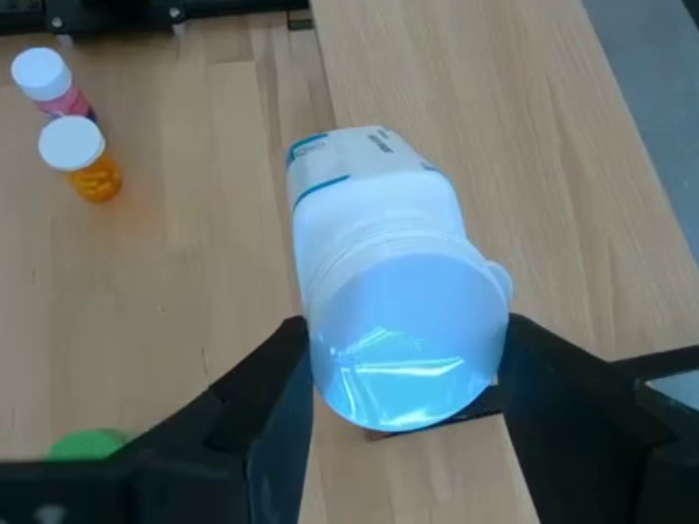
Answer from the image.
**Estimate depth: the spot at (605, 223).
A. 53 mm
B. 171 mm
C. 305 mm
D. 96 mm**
C

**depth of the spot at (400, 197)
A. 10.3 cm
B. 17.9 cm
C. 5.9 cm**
A

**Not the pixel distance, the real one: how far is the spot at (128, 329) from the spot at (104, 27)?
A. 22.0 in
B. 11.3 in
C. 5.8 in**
B

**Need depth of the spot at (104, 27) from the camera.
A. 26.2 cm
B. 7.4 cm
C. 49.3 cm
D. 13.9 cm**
C

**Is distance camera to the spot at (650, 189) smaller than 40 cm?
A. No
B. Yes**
B

